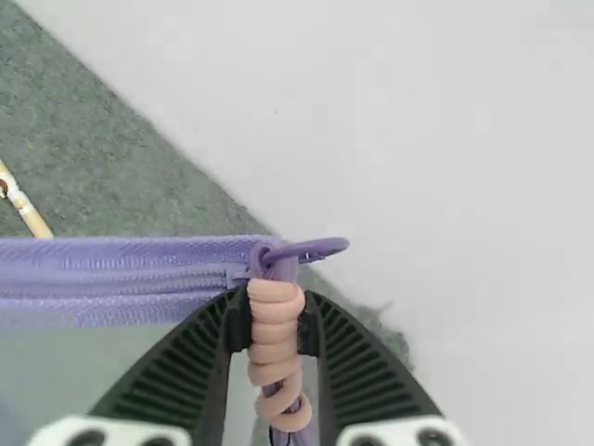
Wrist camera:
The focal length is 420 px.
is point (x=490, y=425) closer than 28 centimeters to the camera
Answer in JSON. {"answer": false}
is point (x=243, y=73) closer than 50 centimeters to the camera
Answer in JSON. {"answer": true}
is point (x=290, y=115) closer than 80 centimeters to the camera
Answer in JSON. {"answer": true}
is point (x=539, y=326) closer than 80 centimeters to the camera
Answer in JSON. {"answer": true}
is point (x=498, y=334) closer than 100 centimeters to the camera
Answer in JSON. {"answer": true}
